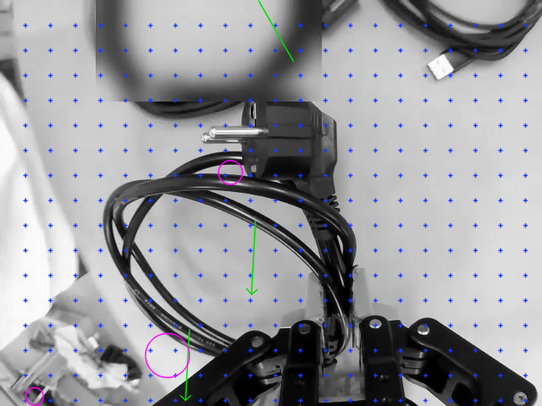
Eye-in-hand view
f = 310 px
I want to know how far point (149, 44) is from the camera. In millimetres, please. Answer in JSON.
{"estimate_mm": 186}
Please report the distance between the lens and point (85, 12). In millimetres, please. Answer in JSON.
{"estimate_mm": 182}
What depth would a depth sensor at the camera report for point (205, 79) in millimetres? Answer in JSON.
{"estimate_mm": 190}
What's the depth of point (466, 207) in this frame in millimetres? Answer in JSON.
{"estimate_mm": 186}
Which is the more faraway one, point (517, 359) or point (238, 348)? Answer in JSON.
{"estimate": "point (517, 359)"}
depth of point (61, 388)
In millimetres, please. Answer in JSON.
{"estimate_mm": 2109}
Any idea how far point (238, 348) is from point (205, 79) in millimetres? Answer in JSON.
{"estimate_mm": 167}
